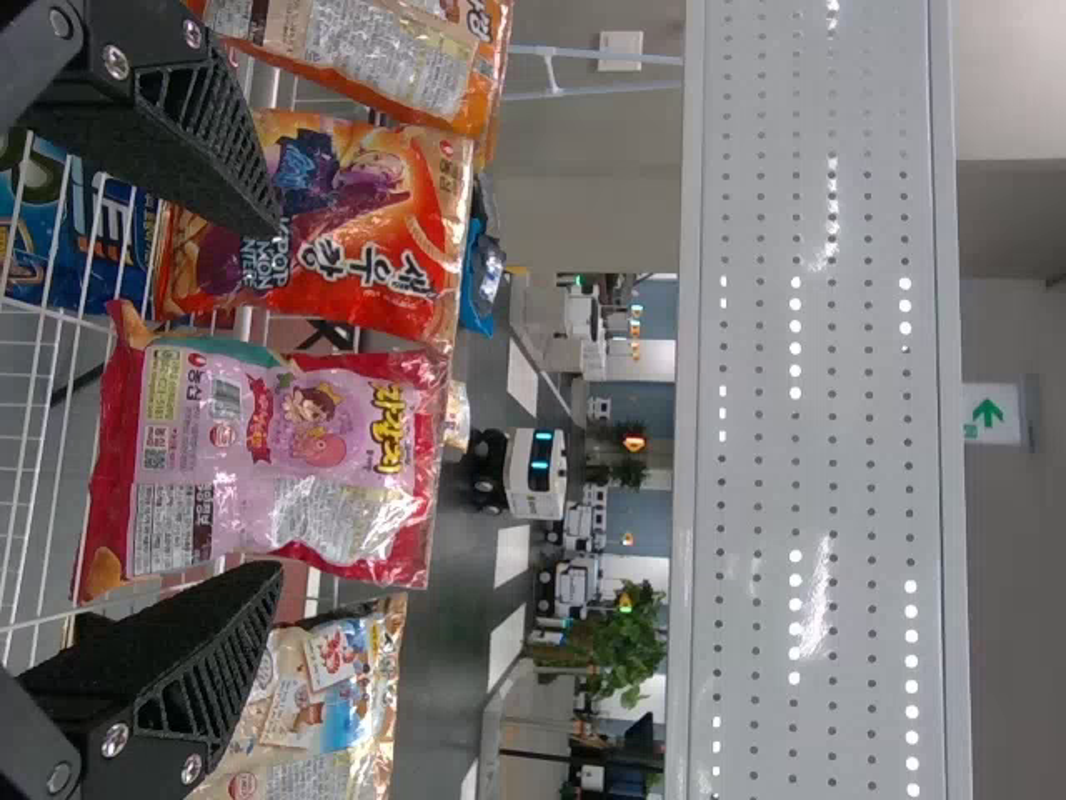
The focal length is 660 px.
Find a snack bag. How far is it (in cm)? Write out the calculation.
Location: (363, 254)
Endpoints: (305, 314), (328, 119)
Size in pixels = sqrt((328 - 305)^2 + (314 - 119)^2) = 196 px
Physical size ≈ 14.2 cm
Distance = focal length * physical size / size in pixels = 660 * 14.2 / 196 = 47.8 cm
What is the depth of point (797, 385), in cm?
46.0
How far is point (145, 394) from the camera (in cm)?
37.0
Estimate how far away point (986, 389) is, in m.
2.274
